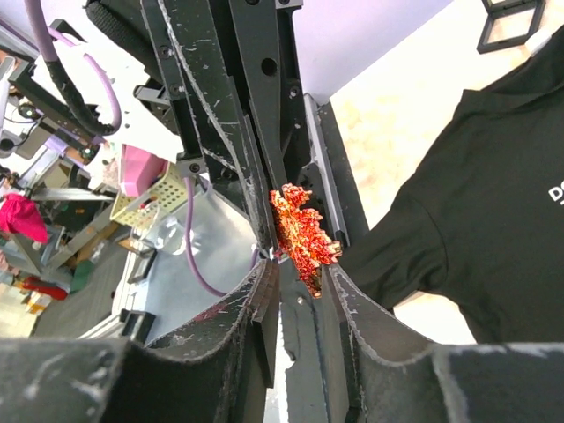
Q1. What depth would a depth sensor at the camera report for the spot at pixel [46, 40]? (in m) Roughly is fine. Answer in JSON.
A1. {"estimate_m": 0.20}

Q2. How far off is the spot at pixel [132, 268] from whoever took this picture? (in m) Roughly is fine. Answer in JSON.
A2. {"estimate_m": 0.89}

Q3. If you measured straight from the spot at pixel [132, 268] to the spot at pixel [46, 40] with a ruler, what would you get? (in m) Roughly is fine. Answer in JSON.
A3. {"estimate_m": 0.76}

